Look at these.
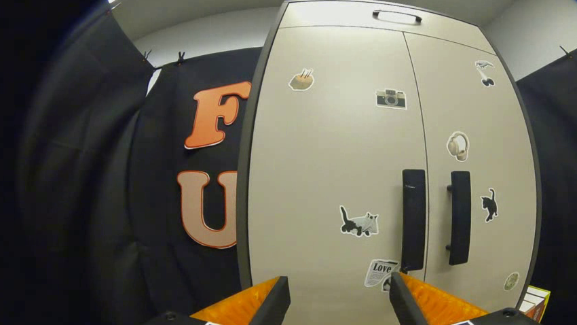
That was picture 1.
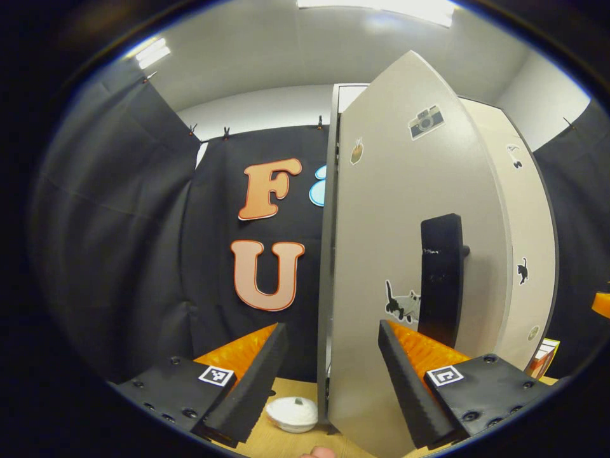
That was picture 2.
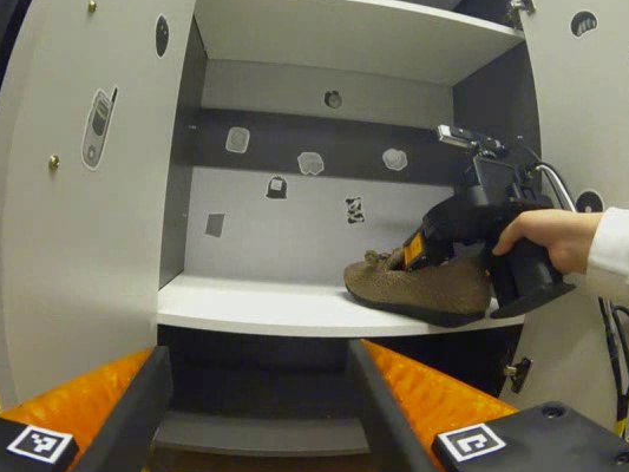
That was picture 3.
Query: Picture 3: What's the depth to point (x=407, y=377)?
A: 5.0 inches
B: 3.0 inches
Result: A
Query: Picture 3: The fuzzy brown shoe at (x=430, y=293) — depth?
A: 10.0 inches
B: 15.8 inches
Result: B
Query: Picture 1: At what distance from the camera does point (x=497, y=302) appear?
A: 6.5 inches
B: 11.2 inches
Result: A
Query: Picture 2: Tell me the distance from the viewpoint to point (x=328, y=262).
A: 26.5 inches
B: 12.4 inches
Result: B
